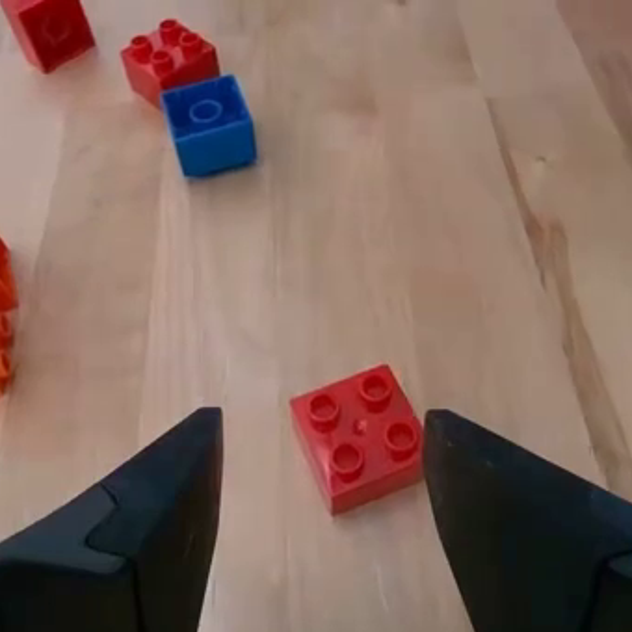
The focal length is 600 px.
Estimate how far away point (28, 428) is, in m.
0.201
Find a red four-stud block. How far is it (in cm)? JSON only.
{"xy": [357, 437], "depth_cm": 16.9}
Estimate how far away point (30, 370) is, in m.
0.212
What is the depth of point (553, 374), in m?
0.192
